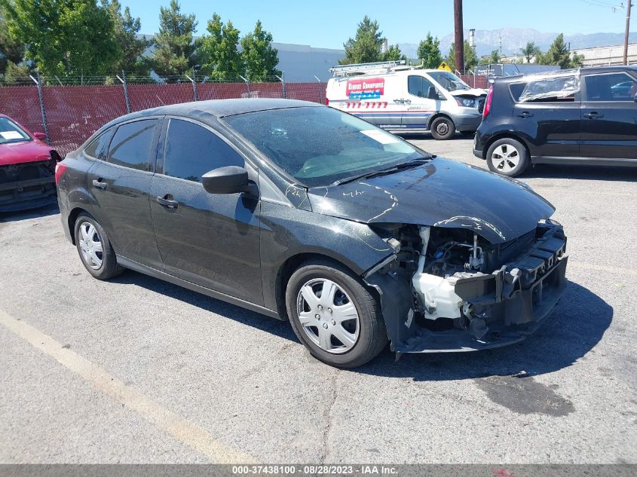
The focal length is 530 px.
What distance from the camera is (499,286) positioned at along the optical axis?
310 centimetres

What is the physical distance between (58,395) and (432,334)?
2387 millimetres

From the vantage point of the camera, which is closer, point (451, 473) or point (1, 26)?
point (451, 473)

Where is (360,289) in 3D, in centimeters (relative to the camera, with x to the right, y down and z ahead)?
(25, 30, 314)

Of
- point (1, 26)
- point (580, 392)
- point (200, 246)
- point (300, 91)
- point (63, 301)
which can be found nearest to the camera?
point (580, 392)

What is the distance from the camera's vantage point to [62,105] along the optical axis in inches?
555

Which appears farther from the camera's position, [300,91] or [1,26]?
[1,26]

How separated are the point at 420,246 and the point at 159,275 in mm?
2380

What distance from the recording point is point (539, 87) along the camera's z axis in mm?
8516

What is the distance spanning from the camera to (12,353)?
4008 mm

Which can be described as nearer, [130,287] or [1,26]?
[130,287]

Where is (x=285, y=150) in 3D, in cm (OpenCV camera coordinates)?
(-24, -64, 384)

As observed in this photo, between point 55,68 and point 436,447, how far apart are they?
29.5 m

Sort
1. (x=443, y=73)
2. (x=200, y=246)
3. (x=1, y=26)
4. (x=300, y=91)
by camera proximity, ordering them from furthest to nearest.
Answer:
(x=1, y=26)
(x=300, y=91)
(x=443, y=73)
(x=200, y=246)

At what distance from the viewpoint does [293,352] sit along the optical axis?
372 cm

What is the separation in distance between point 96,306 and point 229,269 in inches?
65.2

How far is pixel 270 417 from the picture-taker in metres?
3.01

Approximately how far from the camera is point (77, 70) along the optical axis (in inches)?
1080

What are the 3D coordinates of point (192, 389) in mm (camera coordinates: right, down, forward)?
(-792, 953, 3350)

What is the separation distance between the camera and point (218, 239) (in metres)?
3.86

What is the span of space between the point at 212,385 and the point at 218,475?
85 centimetres

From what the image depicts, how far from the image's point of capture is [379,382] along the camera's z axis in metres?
3.28

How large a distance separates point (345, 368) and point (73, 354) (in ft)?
6.68
